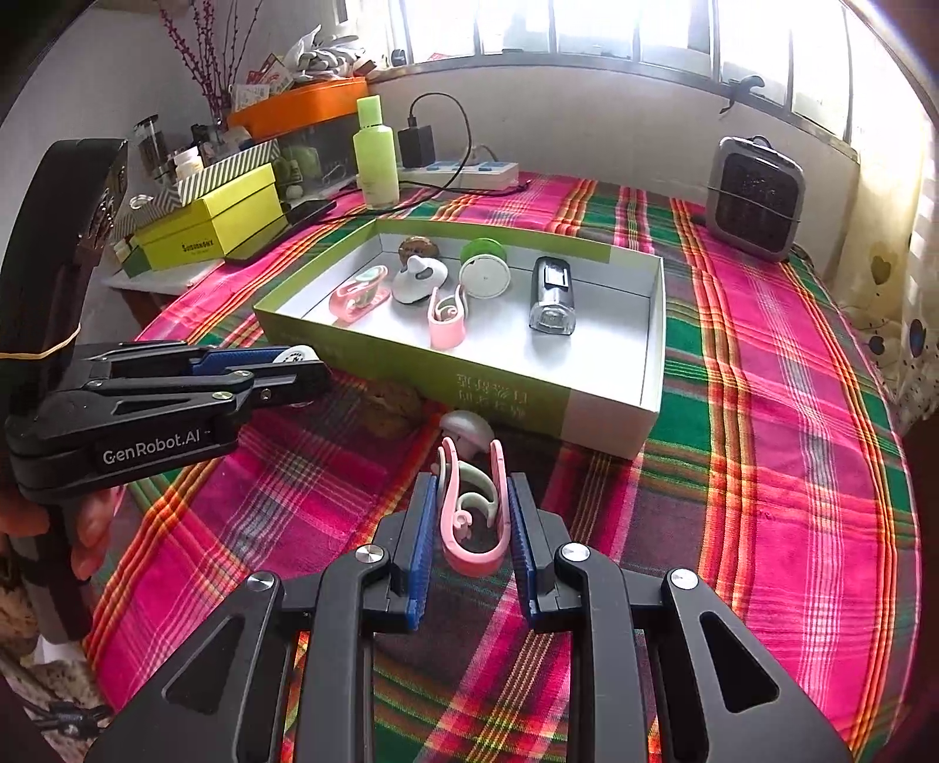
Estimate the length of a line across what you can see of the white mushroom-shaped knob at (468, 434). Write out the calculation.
True size ≈ 2.0 cm
Endpoints: (453, 411), (480, 451)
Size in pixels = √((480 - 453)² + (451 - 411)²) = 48 px
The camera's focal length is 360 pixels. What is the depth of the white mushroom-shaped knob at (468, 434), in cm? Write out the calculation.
Depth = focal length · true size / size in pixels = 360 · 2.0 / 48 = 15.0 cm
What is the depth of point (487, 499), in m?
0.117
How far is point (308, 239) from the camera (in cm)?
36.4
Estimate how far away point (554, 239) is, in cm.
23.8
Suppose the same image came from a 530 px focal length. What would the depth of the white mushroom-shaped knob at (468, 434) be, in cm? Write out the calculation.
Depth = focal length · true size / size in pixels = 530 · 2.0 / 48 = 22.1 cm
